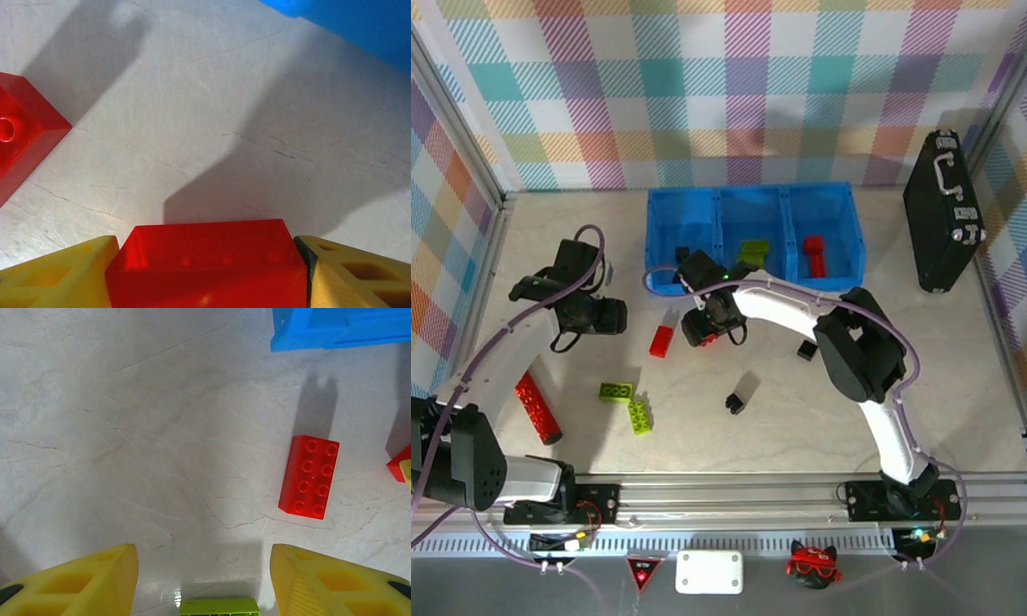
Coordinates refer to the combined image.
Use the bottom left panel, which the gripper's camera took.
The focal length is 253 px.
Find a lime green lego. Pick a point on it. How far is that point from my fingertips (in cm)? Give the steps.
Where the fingertips would meet: at (203, 558), depth ≈ 9.3 cm
Lime green lego: at (219, 606), depth ≈ 20.3 cm
Ahead = object depth - fingertip depth = 20.3 - 9.3 = 11.0 cm
Right of the fingertips ≈ 1.3 cm
Down from the fingertips ≈ 8.1 cm
Distance = sqrt(ahead^2 + right^2 + down^2) = sqrt(11.0^2 + 1.3^2 + 8.1^2) = 13.7 cm
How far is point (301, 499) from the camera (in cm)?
19.6
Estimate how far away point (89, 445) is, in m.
0.21
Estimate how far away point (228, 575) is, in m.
0.22
